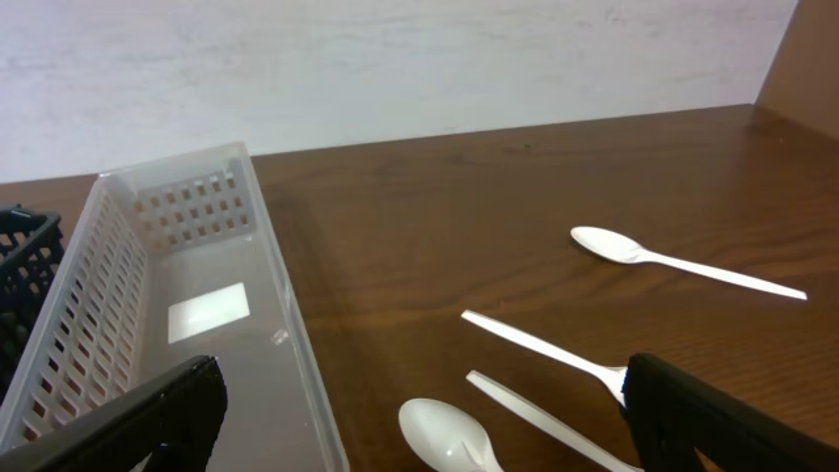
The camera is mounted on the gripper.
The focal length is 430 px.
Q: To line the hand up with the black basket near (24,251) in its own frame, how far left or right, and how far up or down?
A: left 265 mm, down 57 mm
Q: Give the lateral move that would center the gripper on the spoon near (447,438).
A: right 18 mm
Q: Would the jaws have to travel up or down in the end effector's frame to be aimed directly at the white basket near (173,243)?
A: down
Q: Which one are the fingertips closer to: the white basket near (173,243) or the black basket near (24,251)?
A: the black basket
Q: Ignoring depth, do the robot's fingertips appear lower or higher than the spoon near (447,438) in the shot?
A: higher
